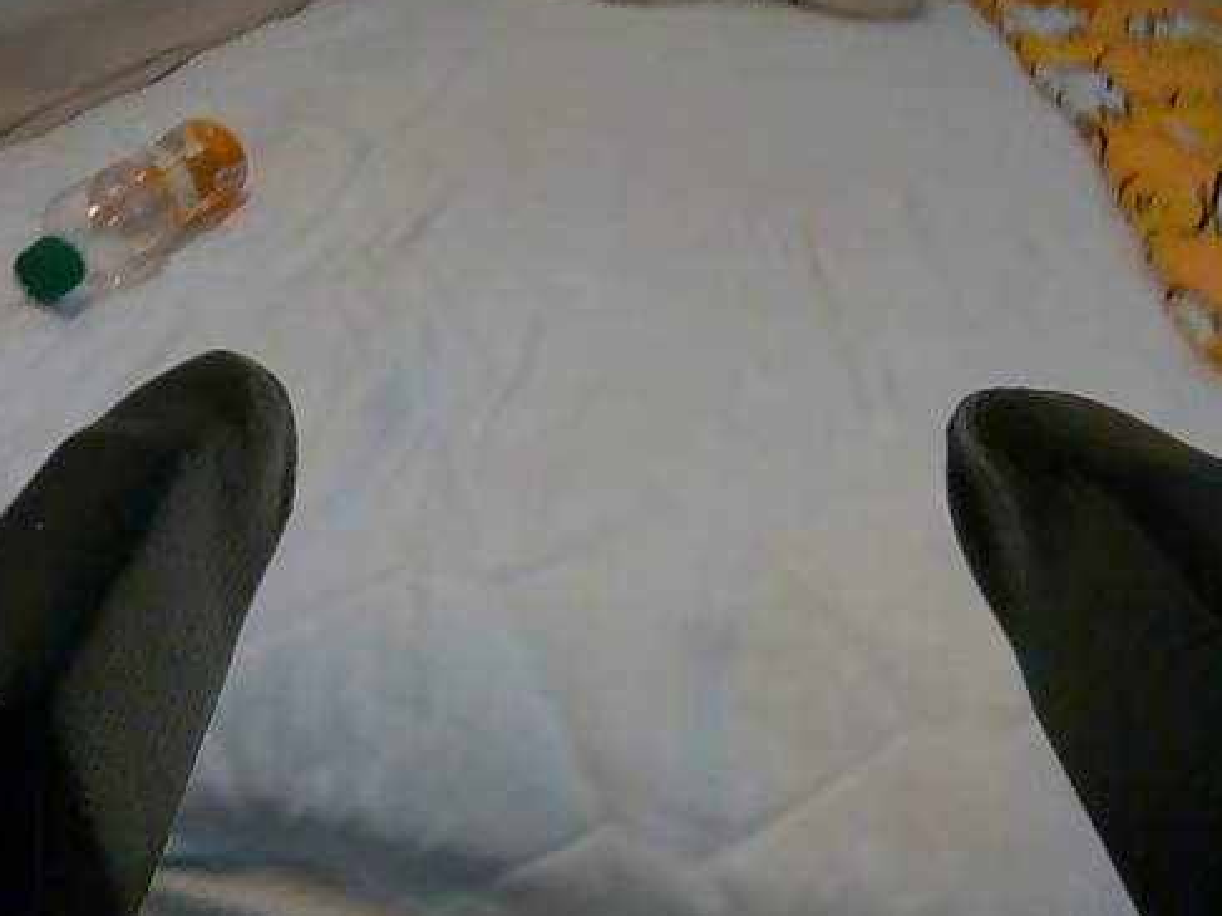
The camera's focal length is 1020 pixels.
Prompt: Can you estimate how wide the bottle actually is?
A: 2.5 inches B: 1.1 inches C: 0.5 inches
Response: A

